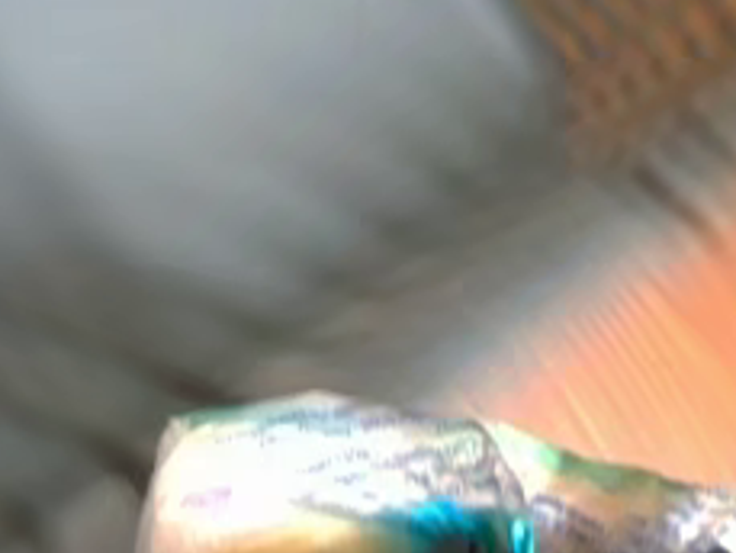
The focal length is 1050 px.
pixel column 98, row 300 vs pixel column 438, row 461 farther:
pixel column 98, row 300
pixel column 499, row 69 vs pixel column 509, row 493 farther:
pixel column 499, row 69
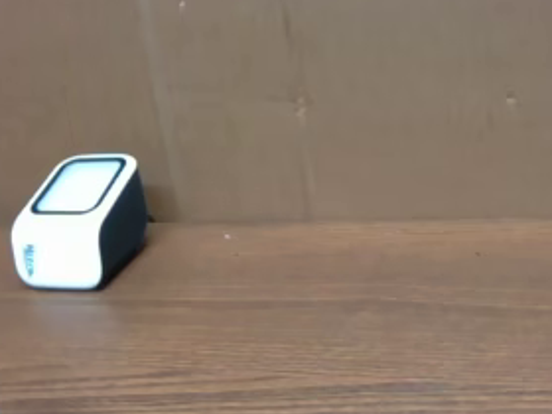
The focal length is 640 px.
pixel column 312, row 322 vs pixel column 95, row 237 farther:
pixel column 95, row 237
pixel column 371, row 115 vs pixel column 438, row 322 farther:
pixel column 371, row 115
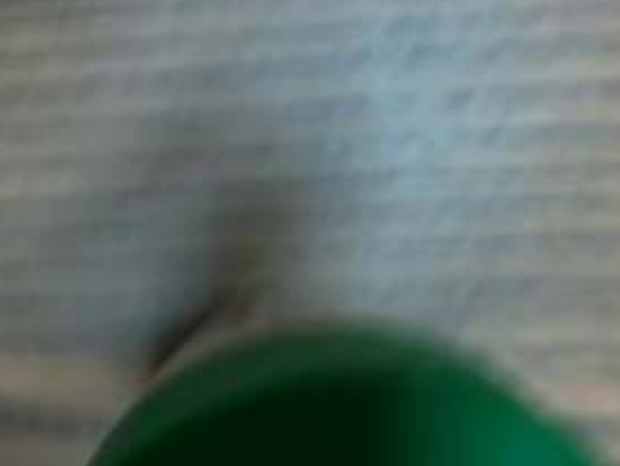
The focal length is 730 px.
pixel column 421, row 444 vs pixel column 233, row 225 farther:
pixel column 233, row 225
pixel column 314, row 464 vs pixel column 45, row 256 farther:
pixel column 45, row 256
